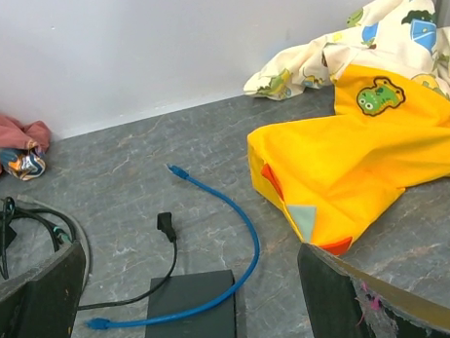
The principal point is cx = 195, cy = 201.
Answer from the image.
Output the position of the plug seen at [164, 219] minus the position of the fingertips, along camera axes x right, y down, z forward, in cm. (-4.3, 0.4, 38.4)
